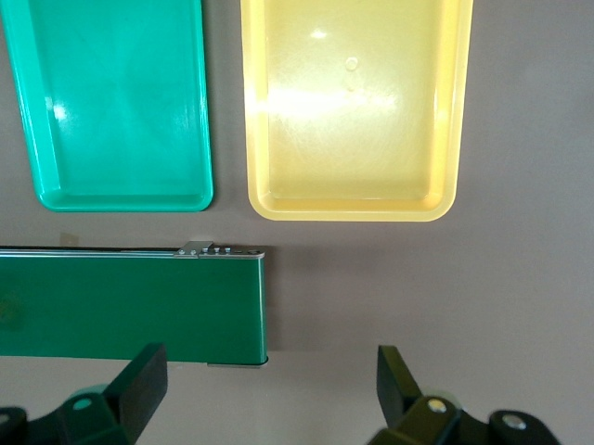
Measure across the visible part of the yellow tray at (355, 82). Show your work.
Real size: about 26.2 cm
Edges: (246, 110), (462, 110)
Apparent size = 462 - 246 = 216 px
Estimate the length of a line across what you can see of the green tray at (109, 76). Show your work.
Real size: about 24.9 cm
Edges: (21, 110), (205, 98)
Apparent size = sqrt((205 - 21)^2 + (110 - 98)^2) = 184 px
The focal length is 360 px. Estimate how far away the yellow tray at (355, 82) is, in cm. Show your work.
Depth = focal length * real size / apparent size = 360 * 26.2 / 216 = 43.7 cm
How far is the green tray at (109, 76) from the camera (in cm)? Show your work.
Depth = focal length * real size / apparent size = 360 * 24.9 / 184 = 48.7 cm
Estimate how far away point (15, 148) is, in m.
0.507
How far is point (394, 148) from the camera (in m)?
0.468
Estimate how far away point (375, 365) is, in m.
0.545
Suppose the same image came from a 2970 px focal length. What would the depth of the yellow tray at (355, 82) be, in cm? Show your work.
Depth = focal length * real size / apparent size = 2970 * 26.2 / 216 = 360.2 cm
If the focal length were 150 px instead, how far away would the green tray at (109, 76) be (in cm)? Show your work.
Depth = focal length * real size / apparent size = 150 * 24.9 / 184 = 20.3 cm
